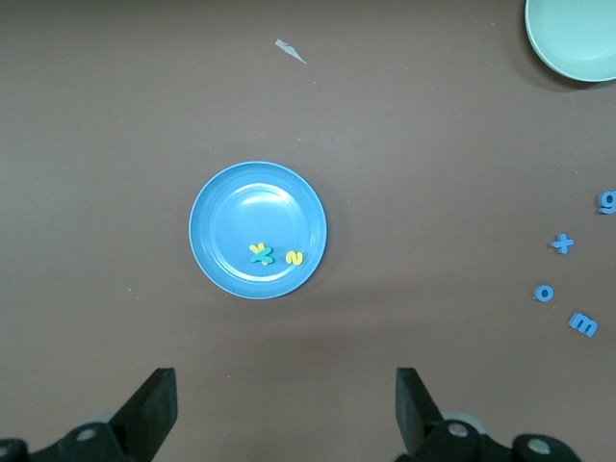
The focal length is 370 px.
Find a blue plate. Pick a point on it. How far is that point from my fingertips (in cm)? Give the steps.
Where the fingertips would meet: at (287, 376), depth ≈ 16.4 cm
Blue plate: at (250, 207), depth ≈ 54.8 cm
Ahead = object depth − fingertip depth = 54.8 − 16.4 = 38.4 cm
Right of the fingertips ≈ -7.8 cm
Down from the fingertips ≈ -10.3 cm
Total distance = √(ahead² + right² + down²) = √(38.4² + (-7.8)² + (-10.3)²) = 40.5 cm
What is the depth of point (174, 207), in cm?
55.4
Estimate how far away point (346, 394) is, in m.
0.570
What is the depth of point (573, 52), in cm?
53.1
